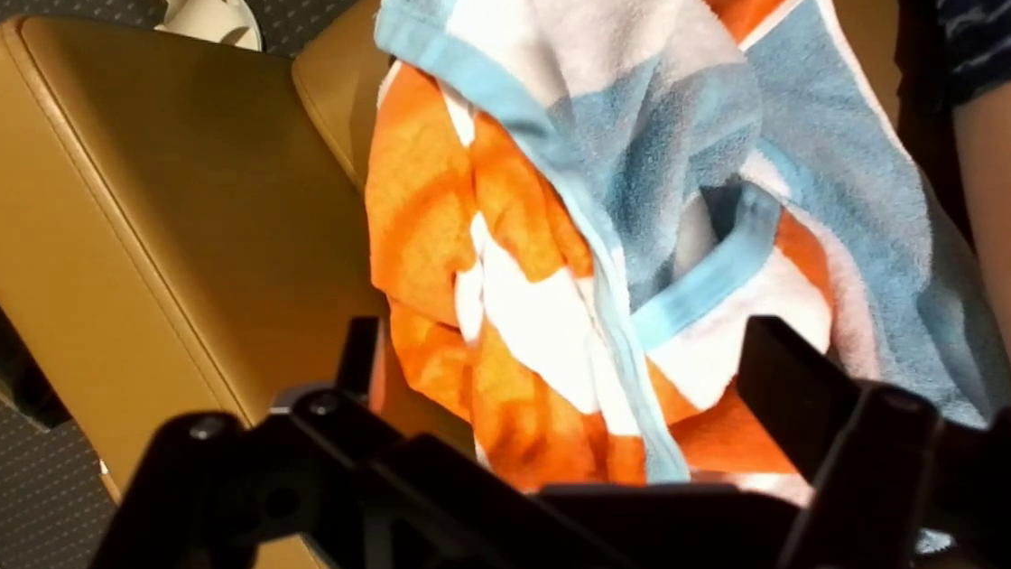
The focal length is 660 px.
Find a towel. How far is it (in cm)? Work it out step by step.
Location: (644, 181)
Opposite edges: (369, 221), (949, 221)
Apparent size = 949 - 369 = 580 px
Actual size ~ 34.7 cm
Depth = focal length * actual size / apparent size = 660 * 34.7 / 580 = 39.5 cm
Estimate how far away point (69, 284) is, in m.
0.324
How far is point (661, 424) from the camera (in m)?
0.326
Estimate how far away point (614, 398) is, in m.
0.345
